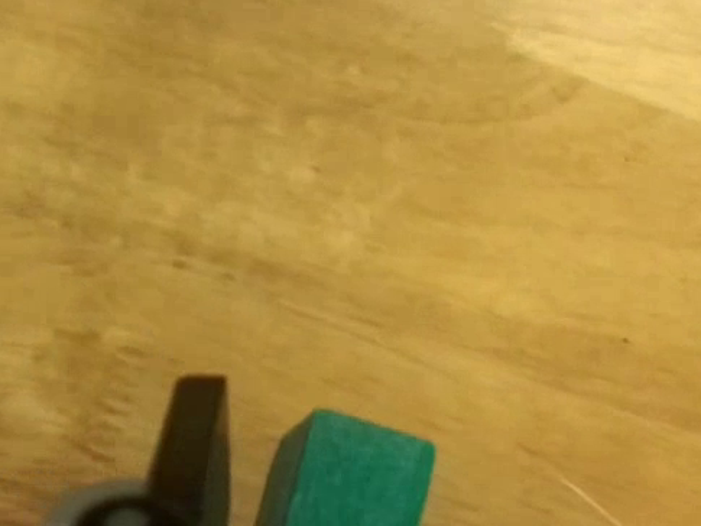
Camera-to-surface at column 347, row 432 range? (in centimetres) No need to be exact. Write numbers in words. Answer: Nineteen centimetres.
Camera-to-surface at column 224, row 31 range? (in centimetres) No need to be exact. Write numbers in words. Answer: Twenty-six centimetres.
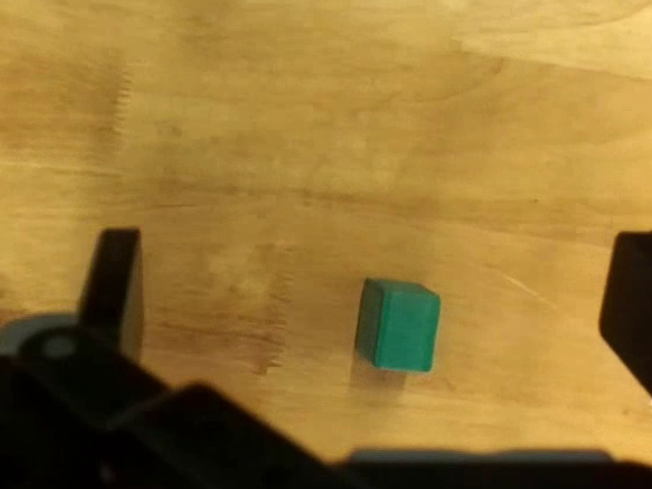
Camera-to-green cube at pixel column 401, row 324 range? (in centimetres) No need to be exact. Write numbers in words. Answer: Thirty-six centimetres.
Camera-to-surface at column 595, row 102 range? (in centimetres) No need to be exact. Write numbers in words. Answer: Forty centimetres.
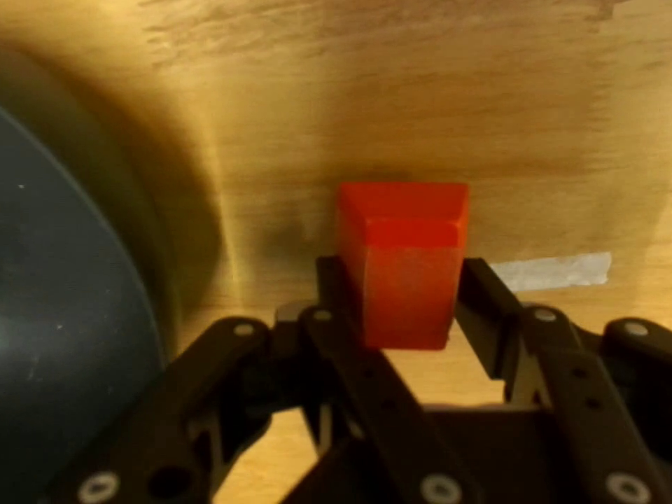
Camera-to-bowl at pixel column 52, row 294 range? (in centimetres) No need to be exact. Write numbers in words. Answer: Nineteen centimetres.
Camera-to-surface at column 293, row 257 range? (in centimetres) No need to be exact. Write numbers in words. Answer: Eighteen centimetres.
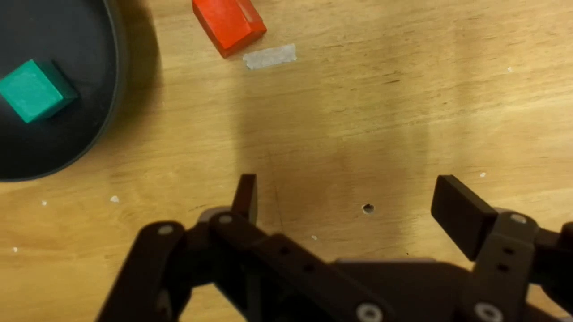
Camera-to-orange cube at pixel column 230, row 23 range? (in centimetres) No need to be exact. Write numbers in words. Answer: Twenty-four centimetres.
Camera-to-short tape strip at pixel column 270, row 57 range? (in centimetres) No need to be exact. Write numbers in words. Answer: Twenty-seven centimetres.
